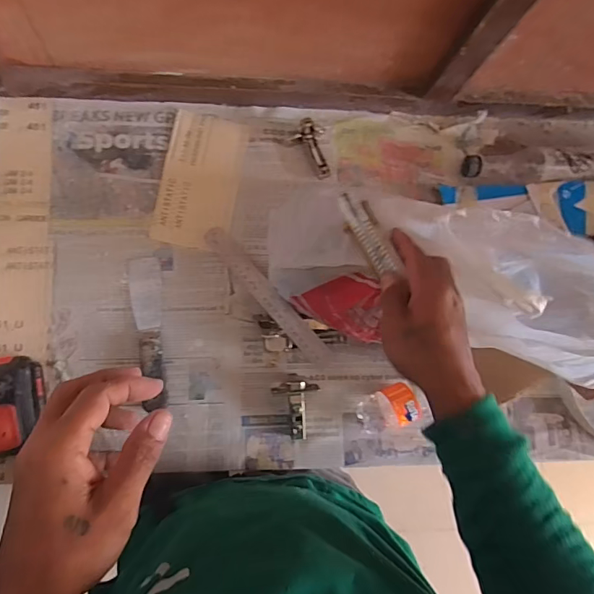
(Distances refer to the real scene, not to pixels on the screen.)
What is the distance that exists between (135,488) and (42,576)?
0.216 ft

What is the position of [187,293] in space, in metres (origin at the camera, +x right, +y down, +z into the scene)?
(-0.148, -0.005, 0.594)

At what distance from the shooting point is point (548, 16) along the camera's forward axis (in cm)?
53.3

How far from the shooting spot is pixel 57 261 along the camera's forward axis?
56.7 cm

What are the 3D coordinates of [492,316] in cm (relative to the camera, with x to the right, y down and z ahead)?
(19.7, 2.0, 48.0)

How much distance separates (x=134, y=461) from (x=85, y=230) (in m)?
0.393

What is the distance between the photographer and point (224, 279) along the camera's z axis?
1.970 feet

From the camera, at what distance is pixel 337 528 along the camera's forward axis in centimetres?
36.8

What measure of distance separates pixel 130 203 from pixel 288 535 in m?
0.454

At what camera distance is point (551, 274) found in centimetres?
46.4

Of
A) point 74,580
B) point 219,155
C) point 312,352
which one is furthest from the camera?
point 219,155

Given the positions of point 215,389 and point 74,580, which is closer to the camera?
point 74,580

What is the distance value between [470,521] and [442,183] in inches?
18.29

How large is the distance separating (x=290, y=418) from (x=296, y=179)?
32.4cm

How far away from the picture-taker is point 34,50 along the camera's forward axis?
53.0 centimetres

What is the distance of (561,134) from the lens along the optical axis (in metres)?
0.726

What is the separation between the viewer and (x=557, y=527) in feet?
1.135

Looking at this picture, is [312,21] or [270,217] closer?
[312,21]

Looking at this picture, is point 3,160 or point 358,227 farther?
point 3,160

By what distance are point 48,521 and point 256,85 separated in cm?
55.9

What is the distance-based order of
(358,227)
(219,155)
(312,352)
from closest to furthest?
1. (358,227)
2. (312,352)
3. (219,155)

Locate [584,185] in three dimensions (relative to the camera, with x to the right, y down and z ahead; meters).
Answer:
(0.388, -0.152, 0.655)

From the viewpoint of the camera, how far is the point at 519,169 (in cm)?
68.7
